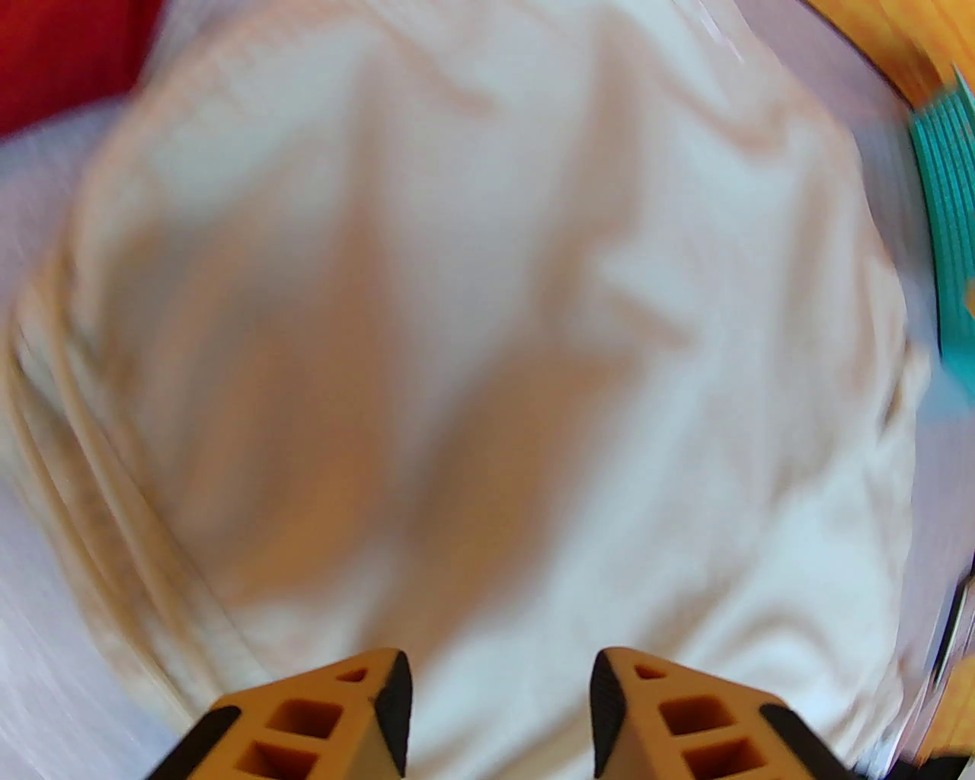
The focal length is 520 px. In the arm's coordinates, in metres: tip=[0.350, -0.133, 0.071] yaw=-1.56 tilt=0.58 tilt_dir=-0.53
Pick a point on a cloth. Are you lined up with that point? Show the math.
Cloth: at (485, 340)
Going straight down, the gripper lands at: (395, 560)
Error right in the picture ≈ 0.029 m
Error up in the picture ≈ 0.068 m
Picture right, in the arm's axes = (cos(yaw), sin(yaw)) = (cos(-1.56), sin(-1.56)) = (0.011, -1.000)
Picture up, in the arm's axes = (-sin(yaw), cos(yaw)) = (1.000, 0.011)
Move = error right × picture right + error up × picture up = 0.029 × (0.011, -1.000) + 0.068 × (1.000, 0.011) = (0.068, -0.028) m
New position = tip + move = (0.350, -0.133) + (0.068, -0.028) = (0.418, -0.161) m
Length of the move = √(0.068² + (-0.028)²) = 0.074 m
Lined up (within 0.02 m)? 0.074 ≥ 0.02, so no
